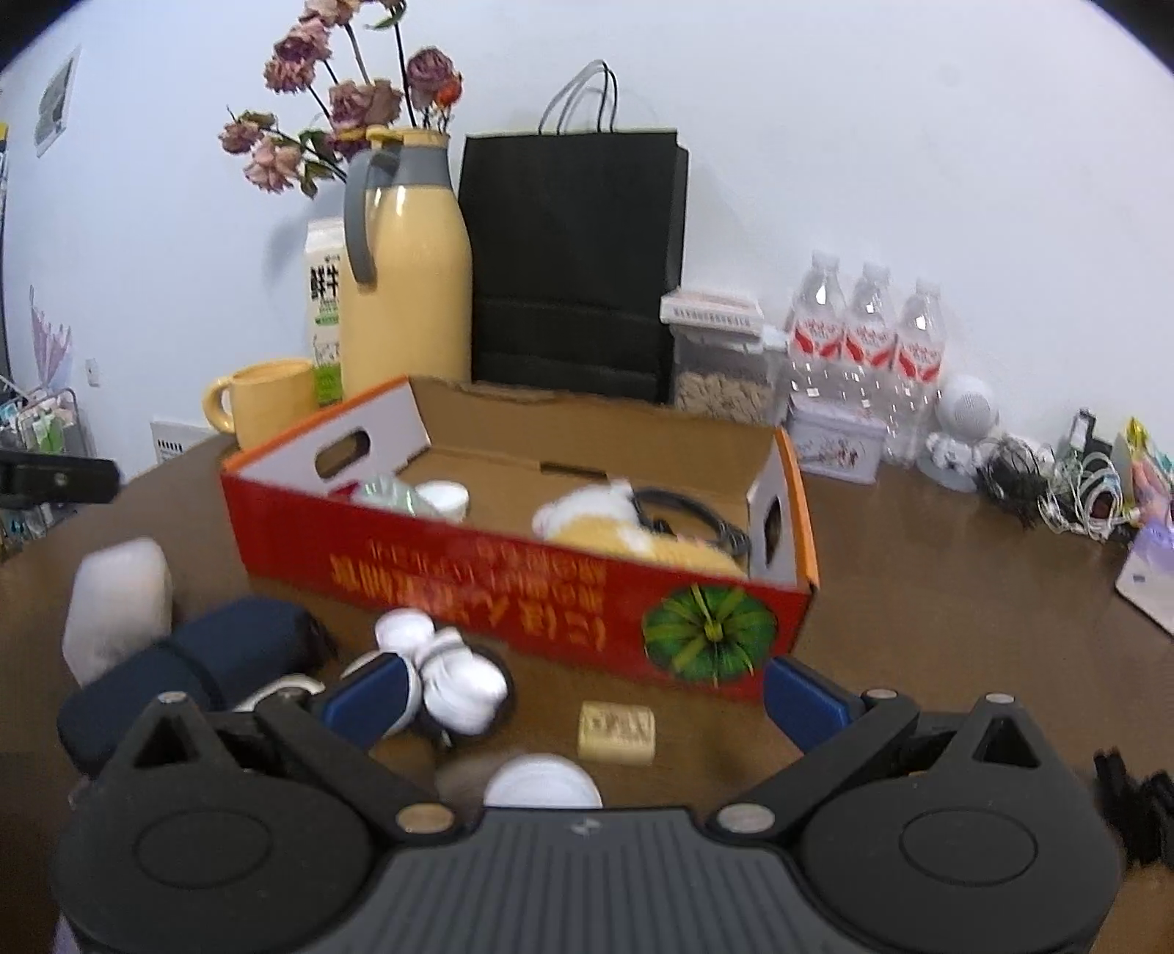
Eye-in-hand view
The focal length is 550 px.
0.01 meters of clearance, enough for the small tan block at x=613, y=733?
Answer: no
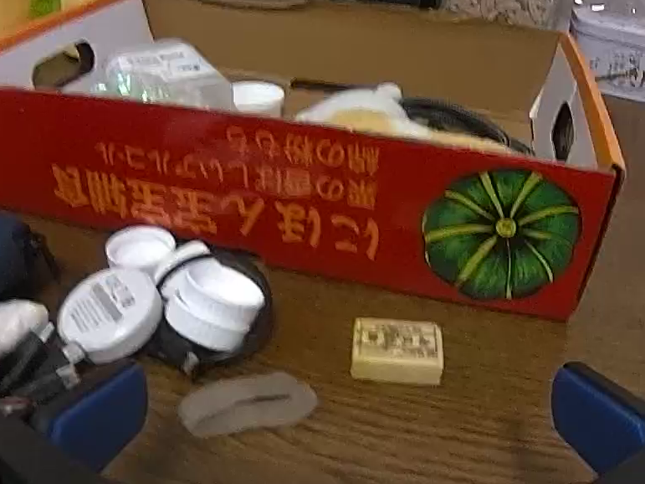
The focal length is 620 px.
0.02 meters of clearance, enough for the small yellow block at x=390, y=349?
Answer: no
